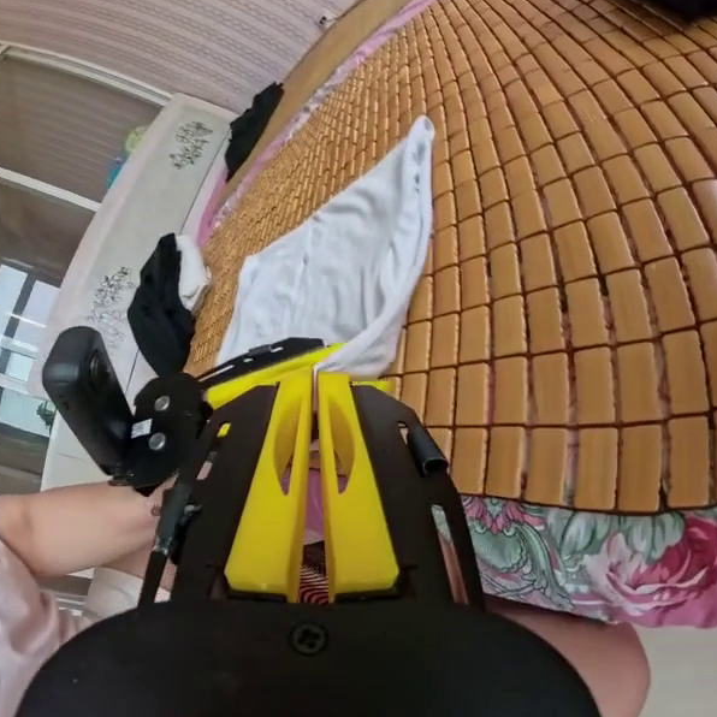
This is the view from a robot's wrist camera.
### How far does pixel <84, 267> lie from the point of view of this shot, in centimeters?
The depth is 117.0 cm.

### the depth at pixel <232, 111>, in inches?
It's roughly 67.1 in from the lens.

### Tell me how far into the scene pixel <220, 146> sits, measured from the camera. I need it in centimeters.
Around 163.0 cm.

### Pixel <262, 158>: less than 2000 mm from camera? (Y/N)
Y.

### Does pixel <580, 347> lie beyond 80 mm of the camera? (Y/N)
Y.

